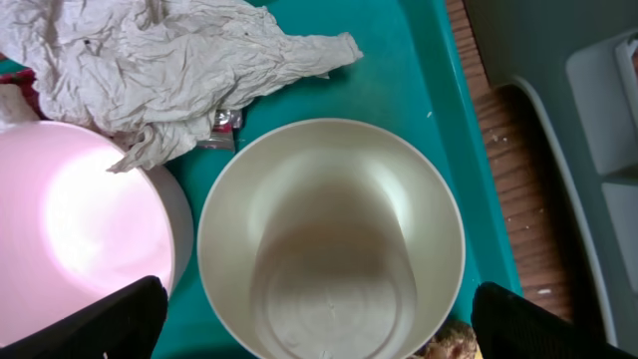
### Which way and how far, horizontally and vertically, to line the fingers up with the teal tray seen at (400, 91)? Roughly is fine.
I'd say 4 cm to the right and 4 cm up.

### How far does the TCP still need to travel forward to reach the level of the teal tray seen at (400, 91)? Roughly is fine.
Around 11 cm to go.

